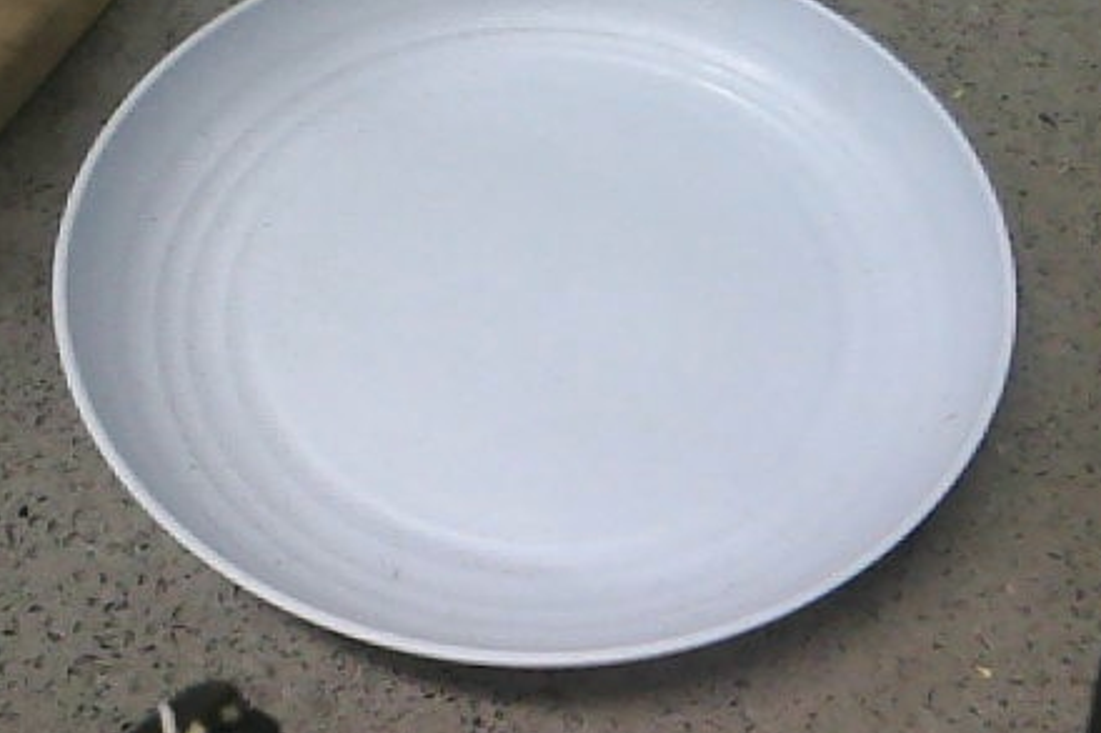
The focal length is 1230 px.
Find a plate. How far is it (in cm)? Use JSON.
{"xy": [534, 291], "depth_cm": 32.1}
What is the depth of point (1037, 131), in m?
0.371
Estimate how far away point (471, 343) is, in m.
0.311
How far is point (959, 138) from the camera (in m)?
0.321
